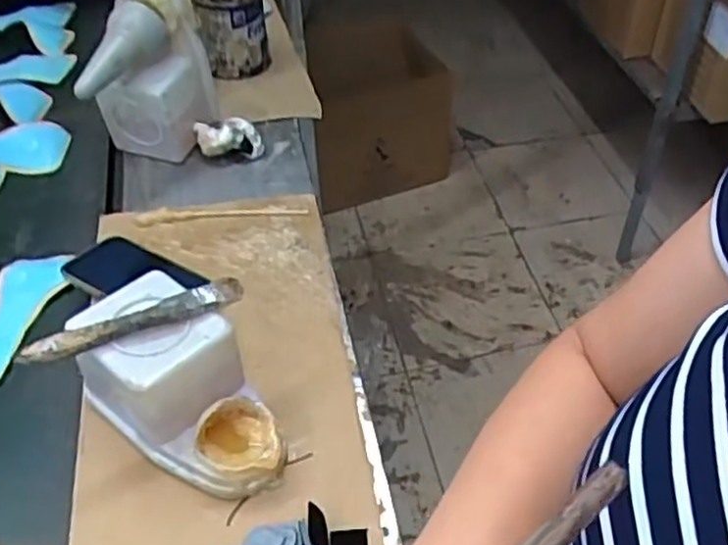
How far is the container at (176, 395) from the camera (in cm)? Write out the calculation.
Edge pixels: (146, 272), (228, 500)
Real size ≈ 20.9 cm
Apparent size = √((228 − 146)² + (500 − 272)²) = 242 px
Focal length ≈ 720 px
Depth = focal length × real size ÷ apparent size = 720 × 20.9 ÷ 242 = 62.2 cm
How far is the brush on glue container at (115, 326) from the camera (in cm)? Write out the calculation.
Edge pixels: (15, 362), (241, 286)
Real size ≈ 19.9 cm
Apparent size = √((241 − 15)² + (362 − 286)²) = 238 px
Depth = focal length × real size ÷ apparent size = 720 × 19.9 ÷ 238 = 60.2 cm
